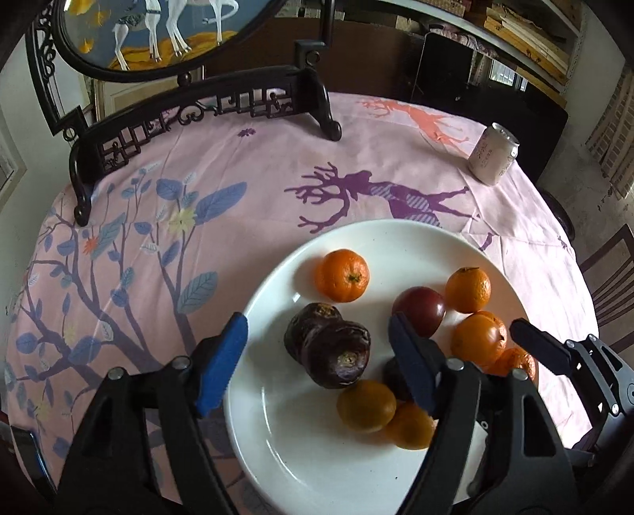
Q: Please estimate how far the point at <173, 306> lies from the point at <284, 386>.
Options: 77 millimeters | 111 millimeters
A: 111 millimeters
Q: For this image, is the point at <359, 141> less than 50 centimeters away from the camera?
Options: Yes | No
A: Yes
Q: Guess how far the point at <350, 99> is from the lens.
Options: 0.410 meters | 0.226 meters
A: 0.410 meters
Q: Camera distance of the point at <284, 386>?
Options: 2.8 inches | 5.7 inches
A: 5.7 inches
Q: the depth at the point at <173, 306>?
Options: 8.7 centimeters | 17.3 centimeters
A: 17.3 centimeters
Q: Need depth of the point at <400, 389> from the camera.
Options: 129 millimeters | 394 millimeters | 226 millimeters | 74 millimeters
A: 129 millimeters
